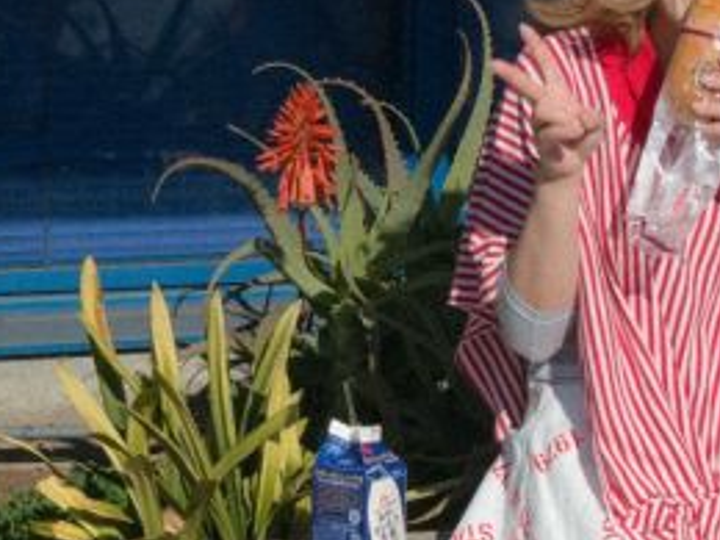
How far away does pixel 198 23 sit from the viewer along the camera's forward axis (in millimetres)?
6256

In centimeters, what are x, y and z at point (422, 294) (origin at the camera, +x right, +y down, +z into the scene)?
(10, 4, 444)

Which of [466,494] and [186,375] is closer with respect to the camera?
[466,494]

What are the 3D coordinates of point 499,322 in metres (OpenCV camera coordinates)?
(0.18, 0.07, 3.67)

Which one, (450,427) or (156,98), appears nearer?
(450,427)

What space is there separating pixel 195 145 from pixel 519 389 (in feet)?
8.53

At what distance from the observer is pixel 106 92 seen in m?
6.21

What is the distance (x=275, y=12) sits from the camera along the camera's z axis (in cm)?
630

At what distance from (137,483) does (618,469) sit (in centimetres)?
86

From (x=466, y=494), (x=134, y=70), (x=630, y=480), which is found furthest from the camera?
(x=134, y=70)

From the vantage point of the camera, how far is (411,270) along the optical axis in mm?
4519

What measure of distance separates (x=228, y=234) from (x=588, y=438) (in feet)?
8.97

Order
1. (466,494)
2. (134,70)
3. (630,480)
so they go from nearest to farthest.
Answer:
(630,480) → (466,494) → (134,70)

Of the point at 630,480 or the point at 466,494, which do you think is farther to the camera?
the point at 466,494

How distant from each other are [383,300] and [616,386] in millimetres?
889

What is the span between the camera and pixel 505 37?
6.43m

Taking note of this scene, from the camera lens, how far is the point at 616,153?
363cm

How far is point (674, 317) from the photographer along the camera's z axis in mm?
3597

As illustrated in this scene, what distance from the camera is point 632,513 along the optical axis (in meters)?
3.56

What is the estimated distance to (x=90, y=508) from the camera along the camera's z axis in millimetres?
4190

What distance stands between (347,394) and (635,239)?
679mm

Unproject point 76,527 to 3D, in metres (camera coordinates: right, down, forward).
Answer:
(-0.41, 0.37, 4.21)

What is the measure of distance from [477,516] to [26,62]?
267cm
